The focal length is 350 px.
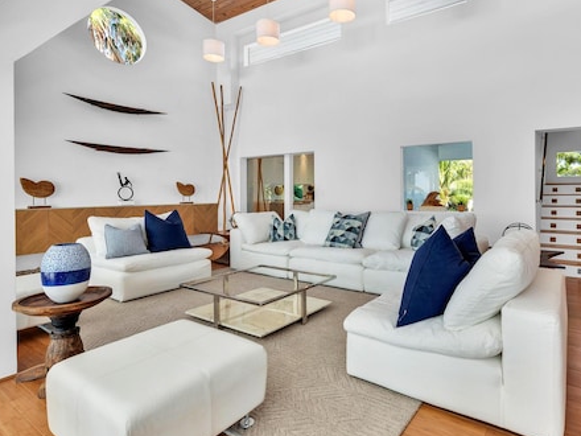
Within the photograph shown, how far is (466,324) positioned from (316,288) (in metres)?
2.57

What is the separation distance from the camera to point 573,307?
3.06 metres

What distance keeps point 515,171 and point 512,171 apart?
0.10ft

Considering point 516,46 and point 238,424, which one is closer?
point 238,424

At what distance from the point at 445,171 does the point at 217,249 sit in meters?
3.92

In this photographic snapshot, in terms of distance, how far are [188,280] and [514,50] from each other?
4812 millimetres

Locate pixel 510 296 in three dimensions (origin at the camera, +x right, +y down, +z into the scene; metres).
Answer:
(1.01, 0.36, 1.50)

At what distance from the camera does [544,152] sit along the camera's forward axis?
5.72 m

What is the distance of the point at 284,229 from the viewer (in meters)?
5.11

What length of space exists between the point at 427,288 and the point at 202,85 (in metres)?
6.37

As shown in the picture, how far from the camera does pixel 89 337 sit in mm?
2890

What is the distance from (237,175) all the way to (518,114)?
489 centimetres

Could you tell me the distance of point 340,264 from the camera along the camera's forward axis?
406 centimetres

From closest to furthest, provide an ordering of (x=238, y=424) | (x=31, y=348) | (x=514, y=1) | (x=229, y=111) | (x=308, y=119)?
(x=238, y=424), (x=31, y=348), (x=514, y=1), (x=308, y=119), (x=229, y=111)

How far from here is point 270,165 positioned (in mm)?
6851

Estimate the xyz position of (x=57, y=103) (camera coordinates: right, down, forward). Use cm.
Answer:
(-308, -152, 510)

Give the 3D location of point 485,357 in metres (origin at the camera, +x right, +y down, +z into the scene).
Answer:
(0.92, 0.65, 1.54)

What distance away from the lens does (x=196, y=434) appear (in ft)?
4.62

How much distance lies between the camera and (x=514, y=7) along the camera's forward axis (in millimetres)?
4046

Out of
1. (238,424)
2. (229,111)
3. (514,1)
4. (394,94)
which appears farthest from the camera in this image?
(229,111)

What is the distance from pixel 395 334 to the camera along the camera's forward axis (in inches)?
70.6

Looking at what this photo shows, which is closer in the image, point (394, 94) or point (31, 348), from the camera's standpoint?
point (31, 348)
